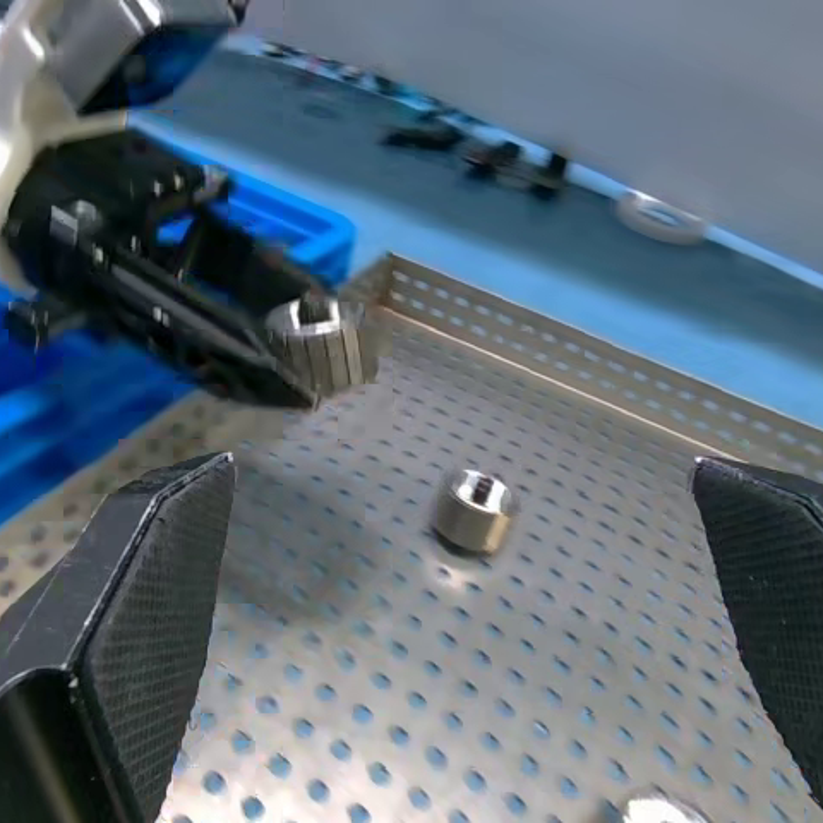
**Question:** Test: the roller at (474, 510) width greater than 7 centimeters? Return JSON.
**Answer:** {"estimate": false}

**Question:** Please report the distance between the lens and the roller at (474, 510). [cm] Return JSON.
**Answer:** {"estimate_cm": 29.7}

